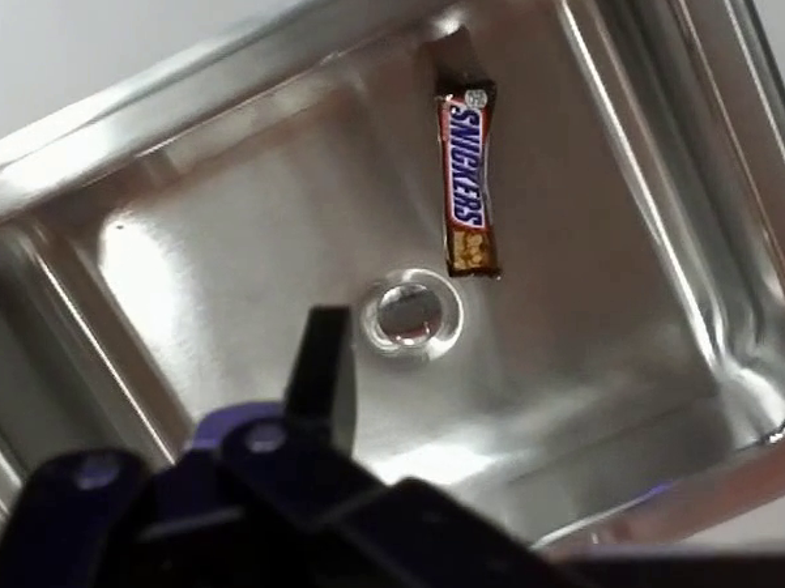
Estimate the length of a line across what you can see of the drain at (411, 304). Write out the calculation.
Real span: about 6.0 cm
Endpoints: (409, 355), (413, 268)
Span in the image = sqrt((413 - 409)^2 + (355 - 268)^2) = 87 px
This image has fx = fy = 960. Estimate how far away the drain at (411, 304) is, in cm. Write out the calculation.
Distance = focal length * real span / span in the image = 960 * 6.0 / 87 = 66.2 cm
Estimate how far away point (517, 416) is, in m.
0.65
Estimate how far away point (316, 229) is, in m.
0.60
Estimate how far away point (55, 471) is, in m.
0.11
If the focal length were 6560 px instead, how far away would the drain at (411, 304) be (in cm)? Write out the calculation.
Distance = focal length * real span / span in the image = 6560 * 6.0 / 87 = 452.4 cm
